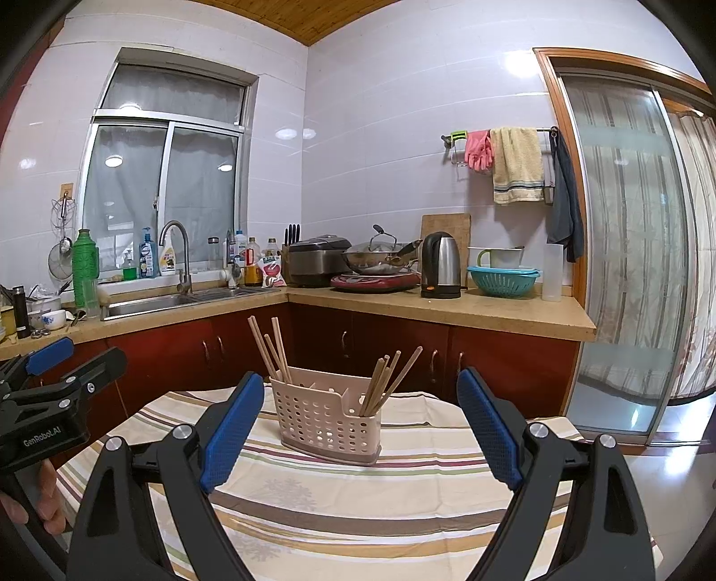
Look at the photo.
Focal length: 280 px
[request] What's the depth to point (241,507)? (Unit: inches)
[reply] 11.6 in
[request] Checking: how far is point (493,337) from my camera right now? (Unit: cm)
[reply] 67.7 cm
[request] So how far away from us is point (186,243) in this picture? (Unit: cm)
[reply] 116.4 cm
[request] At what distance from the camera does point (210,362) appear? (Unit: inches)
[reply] 35.5 in
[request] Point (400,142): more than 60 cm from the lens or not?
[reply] Yes
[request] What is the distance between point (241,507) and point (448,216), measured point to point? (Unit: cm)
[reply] 133.8 cm
